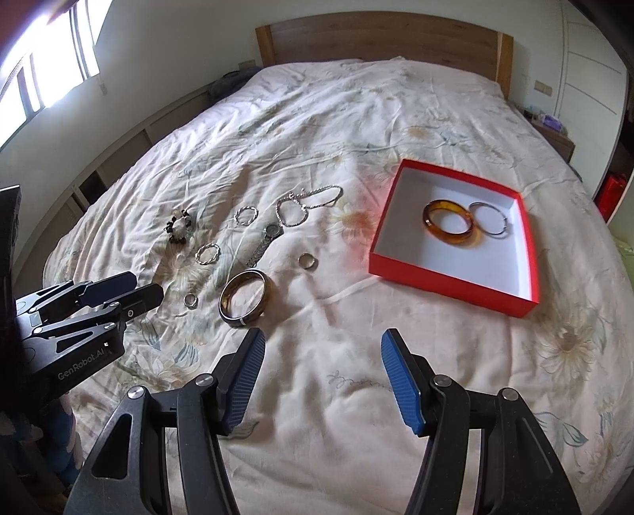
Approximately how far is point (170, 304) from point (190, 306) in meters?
0.036

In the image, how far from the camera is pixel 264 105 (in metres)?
0.771

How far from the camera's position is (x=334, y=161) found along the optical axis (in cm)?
42.7

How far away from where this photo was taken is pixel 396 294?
0.263m

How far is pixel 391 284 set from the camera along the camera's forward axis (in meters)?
0.271

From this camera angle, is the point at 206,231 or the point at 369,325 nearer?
the point at 369,325

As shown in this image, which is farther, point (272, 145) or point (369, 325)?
point (272, 145)

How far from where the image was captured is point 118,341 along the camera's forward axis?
9.7 cm

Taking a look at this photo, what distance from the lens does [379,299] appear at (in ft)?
0.865

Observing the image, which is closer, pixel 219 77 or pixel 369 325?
pixel 369 325

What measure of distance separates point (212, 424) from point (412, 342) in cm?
20.9

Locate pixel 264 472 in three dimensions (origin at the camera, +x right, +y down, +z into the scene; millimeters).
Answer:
(-53, 183, 160)

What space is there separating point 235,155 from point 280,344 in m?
0.455

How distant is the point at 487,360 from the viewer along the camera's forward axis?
0.198 metres

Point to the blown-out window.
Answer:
(48, 60)

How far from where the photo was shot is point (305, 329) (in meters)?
0.256

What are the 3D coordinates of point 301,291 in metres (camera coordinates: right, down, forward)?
(-0.025, 0.025, 0.284)

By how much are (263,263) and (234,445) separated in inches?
8.81
